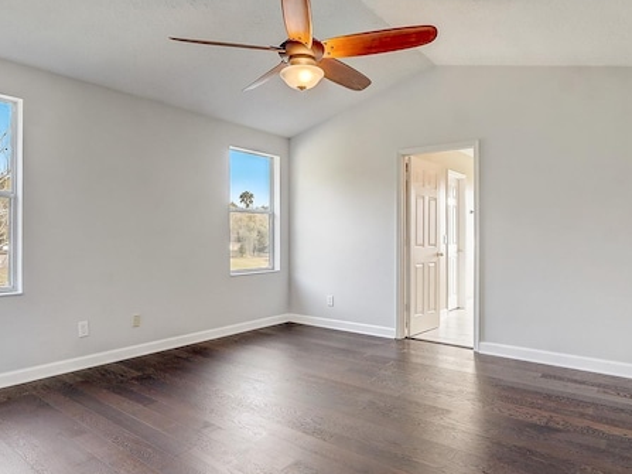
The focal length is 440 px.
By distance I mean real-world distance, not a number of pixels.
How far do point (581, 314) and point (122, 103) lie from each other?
14.7ft

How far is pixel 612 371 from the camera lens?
3875 mm

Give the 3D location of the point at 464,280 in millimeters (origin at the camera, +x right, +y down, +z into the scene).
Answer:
(2372, 696, 7329)

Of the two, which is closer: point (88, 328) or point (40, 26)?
point (40, 26)

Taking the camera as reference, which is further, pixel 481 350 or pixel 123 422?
pixel 481 350

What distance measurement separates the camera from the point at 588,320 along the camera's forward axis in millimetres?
3963

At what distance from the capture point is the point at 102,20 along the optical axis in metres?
2.88

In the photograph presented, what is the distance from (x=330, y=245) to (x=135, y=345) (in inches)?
98.0

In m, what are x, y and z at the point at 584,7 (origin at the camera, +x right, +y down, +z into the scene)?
(1.65, -1.42, 2.79)

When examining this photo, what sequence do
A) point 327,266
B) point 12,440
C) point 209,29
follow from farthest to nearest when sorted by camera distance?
point 327,266, point 209,29, point 12,440

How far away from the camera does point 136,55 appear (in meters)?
3.38

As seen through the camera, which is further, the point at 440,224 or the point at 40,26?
the point at 440,224

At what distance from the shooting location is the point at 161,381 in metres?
3.46

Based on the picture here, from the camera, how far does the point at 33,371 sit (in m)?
3.39

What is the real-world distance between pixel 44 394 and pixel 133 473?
56.6 inches

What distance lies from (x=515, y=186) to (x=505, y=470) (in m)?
2.73

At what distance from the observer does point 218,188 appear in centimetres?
488

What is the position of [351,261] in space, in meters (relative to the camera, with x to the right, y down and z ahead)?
(0.41, 0.28, 5.30)

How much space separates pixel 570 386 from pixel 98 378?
369 cm

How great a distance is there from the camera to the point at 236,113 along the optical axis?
15.6 feet

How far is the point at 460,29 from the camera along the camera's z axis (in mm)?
3458

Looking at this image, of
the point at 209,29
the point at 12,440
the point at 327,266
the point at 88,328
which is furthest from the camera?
the point at 327,266

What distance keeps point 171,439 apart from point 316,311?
3.21 meters
